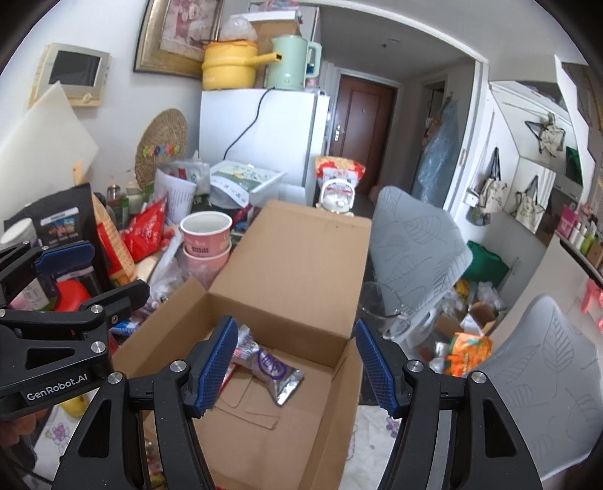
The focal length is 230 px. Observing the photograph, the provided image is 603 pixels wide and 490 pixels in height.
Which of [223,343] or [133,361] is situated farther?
[133,361]

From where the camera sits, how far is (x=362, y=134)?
10.339 ft

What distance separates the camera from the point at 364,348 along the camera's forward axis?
10.9 centimetres

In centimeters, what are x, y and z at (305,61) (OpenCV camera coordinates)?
(3.3, -75.1, 65.5)

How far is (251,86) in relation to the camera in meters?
0.721

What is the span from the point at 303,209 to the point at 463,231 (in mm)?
1742

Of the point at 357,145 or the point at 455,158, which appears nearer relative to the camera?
the point at 455,158

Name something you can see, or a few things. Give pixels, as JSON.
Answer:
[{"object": "glass mug", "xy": [381, 309]}]

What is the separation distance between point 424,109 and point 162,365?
3198mm

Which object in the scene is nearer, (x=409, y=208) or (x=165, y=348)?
(x=165, y=348)

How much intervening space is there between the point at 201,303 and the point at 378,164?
370.1 centimetres

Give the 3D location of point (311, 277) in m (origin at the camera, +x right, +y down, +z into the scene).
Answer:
(0.024, 0.032, 0.371)

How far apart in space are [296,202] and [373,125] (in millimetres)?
3289

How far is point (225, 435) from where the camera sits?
0.235 m

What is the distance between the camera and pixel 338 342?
318 millimetres

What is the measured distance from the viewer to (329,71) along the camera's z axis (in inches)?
98.79

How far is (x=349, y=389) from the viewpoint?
0.741 ft

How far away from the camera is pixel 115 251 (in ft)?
0.973
